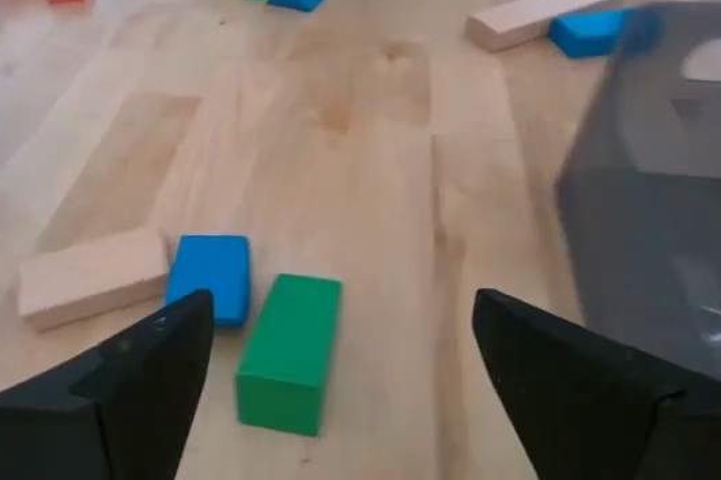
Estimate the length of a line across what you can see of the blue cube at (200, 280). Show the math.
True size ≈ 3.2 cm
Edges: (168, 279), (250, 282)
Size in the image = √((250 - 168)² + (282 - 279)²) = 82 px
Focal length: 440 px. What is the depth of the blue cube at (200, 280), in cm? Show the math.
Distance = focal length · true size / size in the image = 440 · 3.2 / 82 = 17.2 cm
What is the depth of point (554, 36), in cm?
29.9
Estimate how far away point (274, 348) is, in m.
0.15
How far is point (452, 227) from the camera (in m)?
0.21
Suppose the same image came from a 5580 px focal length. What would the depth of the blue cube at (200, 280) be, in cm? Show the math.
Distance = focal length · true size / size in the image = 5580 · 3.2 / 82 = 217.8 cm
